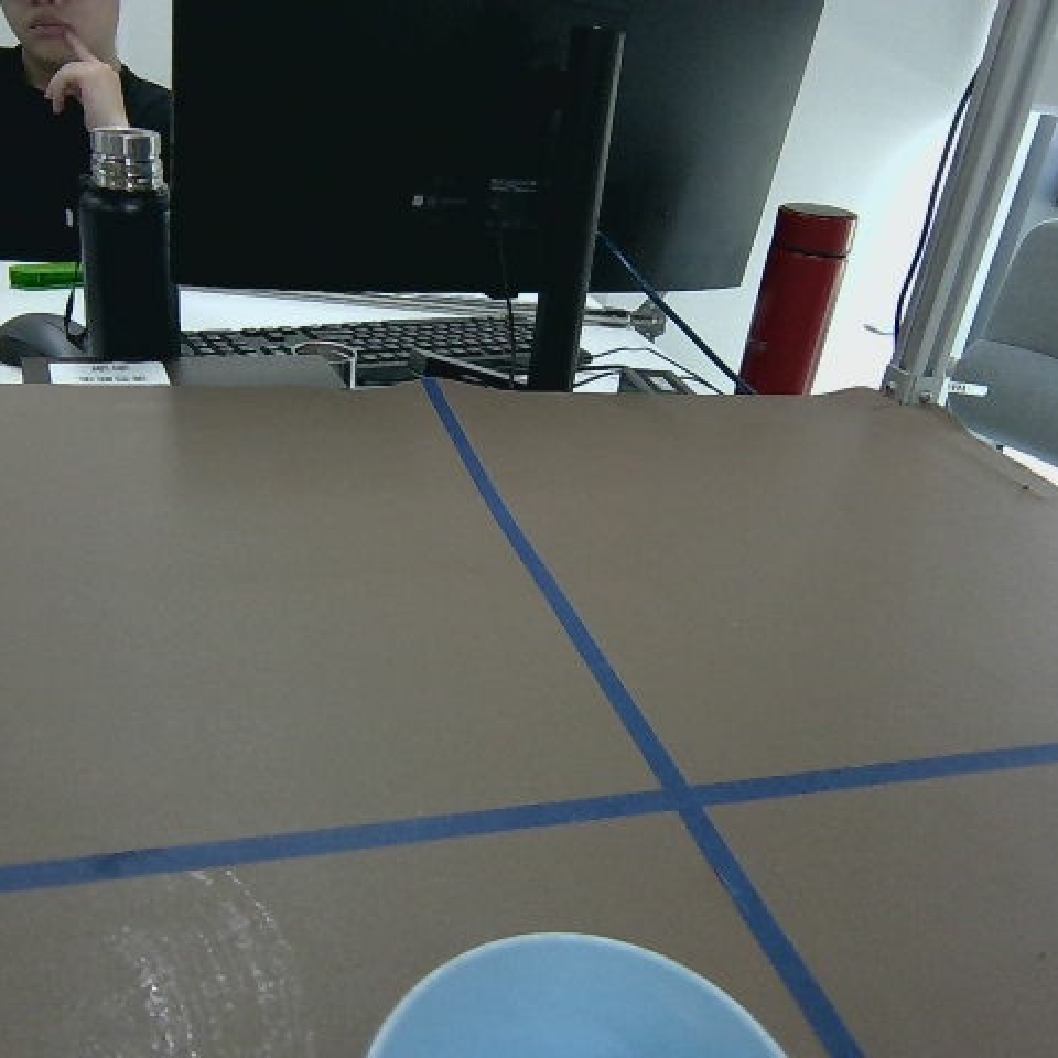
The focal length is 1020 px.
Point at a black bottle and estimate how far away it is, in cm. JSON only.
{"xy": [124, 208], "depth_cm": 71.8}
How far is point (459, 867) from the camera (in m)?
0.332
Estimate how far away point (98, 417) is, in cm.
60.7
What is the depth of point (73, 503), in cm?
51.0
